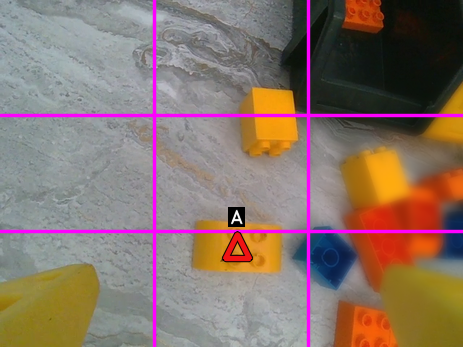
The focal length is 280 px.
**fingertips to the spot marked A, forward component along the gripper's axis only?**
7.7 cm

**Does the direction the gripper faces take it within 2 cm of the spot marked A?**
No

